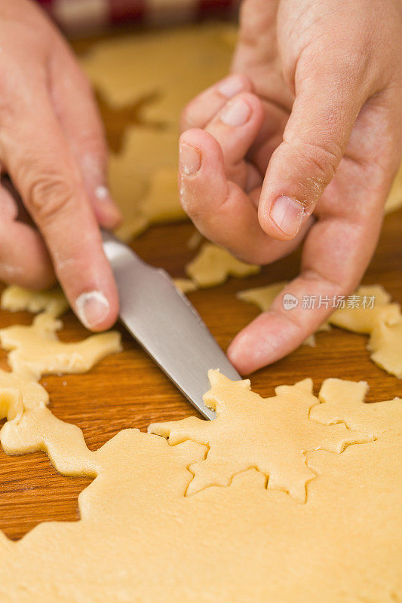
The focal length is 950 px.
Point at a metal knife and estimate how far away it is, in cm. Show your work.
Position in the image: (165, 323)
Endpoints: (103, 231), (215, 415)
Size in pixels = √((215 - 103)² + (415 - 231)²) = 215 px
True size ≈ 7.6 cm
Depth = focal length × true size / size in pixels = 950 × 7.6 / 215 = 33.6 cm
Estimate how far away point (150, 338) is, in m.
0.332
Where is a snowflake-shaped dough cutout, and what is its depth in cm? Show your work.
Position in the image: (259, 435)
Endpoints: (148, 430), (373, 438)
Size in pixels = √((373 - 148)² + (438 - 430)²) = 225 px
True size ≈ 7.1 cm
Depth = focal length × true size / size in pixels = 950 × 7.1 / 225 = 30.0 cm
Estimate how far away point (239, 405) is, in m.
0.308
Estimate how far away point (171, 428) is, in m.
0.307
